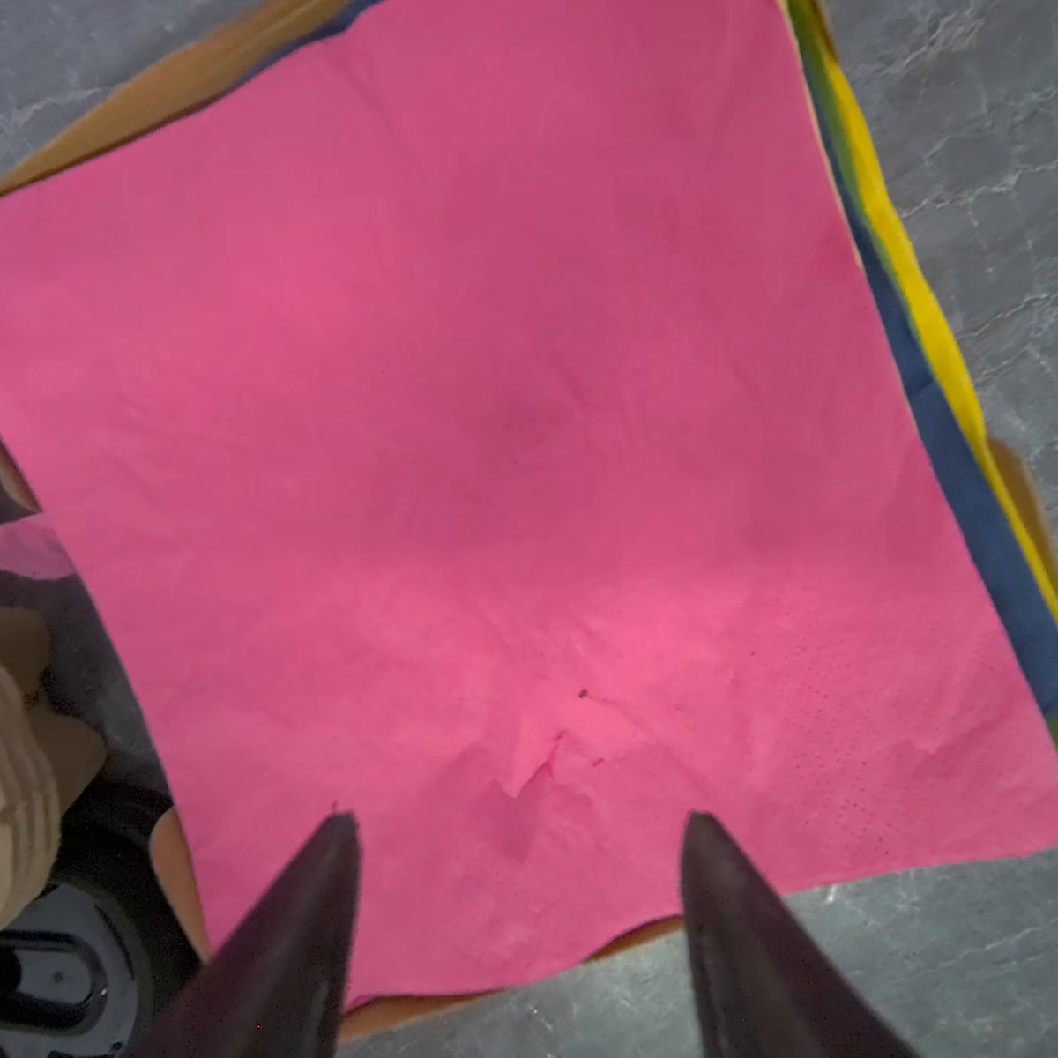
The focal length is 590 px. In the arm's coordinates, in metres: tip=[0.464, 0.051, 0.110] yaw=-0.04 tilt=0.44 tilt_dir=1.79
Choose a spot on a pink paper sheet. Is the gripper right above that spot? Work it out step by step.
Pink paper sheet: pixel (429, 368)
Where the gripper would land: (540, 735)
Gap right in the image ≈ -0.026 m
Gap up in the image ≈ 0.080 m
Image right, in the arm's axes = (cos(yaw), sin(yaw)) = (cos(-0.04), sin(-0.04)) = (0.999, -0.040)
Image up, in the arm's axes = (-sin(yaw), cos(yaw)) = (0.040, 0.999)
Move = gap right × image right + gap up × image up = -0.026 × (0.999, -0.040) + 0.080 × (0.040, 0.999) = (-0.023, 0.081) m
Target = tip + move = (0.464, 0.051) + (-0.023, 0.081) = (0.441, 0.132) m
Length of the move = √((-0.023)² + 0.081²) = 0.084 m
Lined up (within 0.02 m)? 0.084 ≥ 0.02, so no
